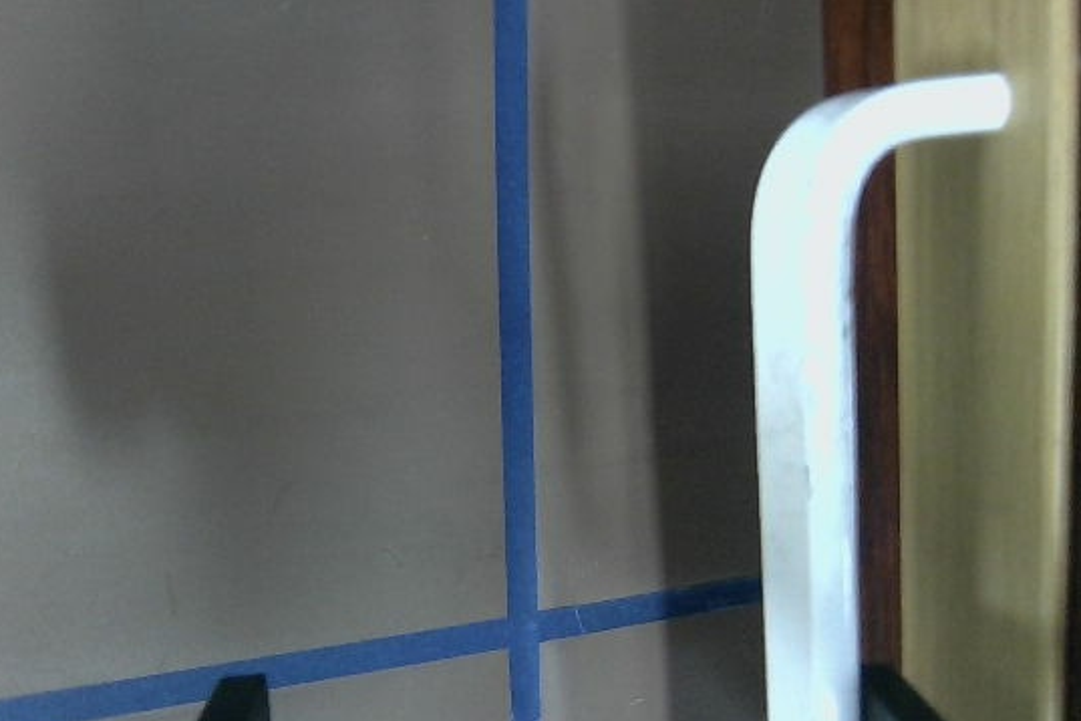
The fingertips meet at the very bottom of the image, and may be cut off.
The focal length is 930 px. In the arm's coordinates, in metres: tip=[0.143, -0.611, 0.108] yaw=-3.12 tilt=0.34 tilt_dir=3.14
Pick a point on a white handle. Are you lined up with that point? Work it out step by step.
White handle: at (820, 162)
Spot straight below the gripper: (386, 511)
Offset right in the image ~ 0.034 m
Offset up in the image ~ 0.087 m
Image right, in the arm's axes = (cos(yaw), sin(yaw)) = (cos(-3.12), sin(-3.12)) = (-1.000, -0.022)
Image up, in the arm's axes = (-sin(yaw), cos(yaw)) = (0.022, -1.000)
Move = offset right * image right + offset up * image up = 0.034 * (-1.000, -0.022) + 0.087 * (0.022, -1.000) = (-0.032, -0.088) m
New position = tip + move = (0.143, -0.611) + (-0.032, -0.088) = (0.111, -0.699) m
Length of the move = sqrt((-0.032)**2 + (-0.088)**2) = 0.094 m
Lined up (within 0.02 m)? 0.094 >= 0.02, so no
